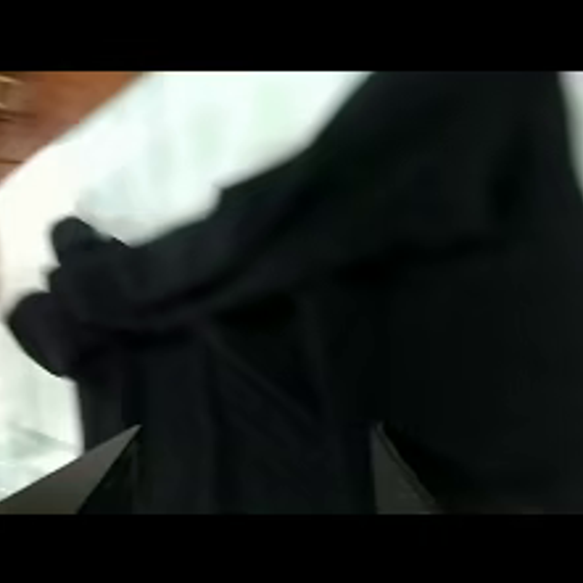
Out of the surface at (576, 201) and the surface at (125, 455), closest to the camera is the surface at (125, 455).
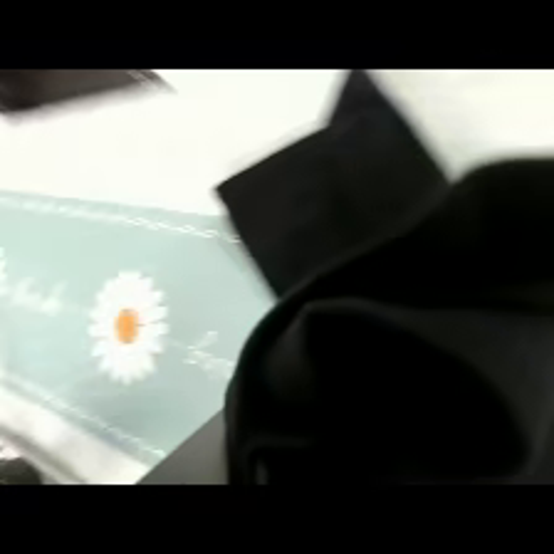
Out of the surface at (55, 367) and the surface at (186, 246), closest to the camera is the surface at (186, 246).
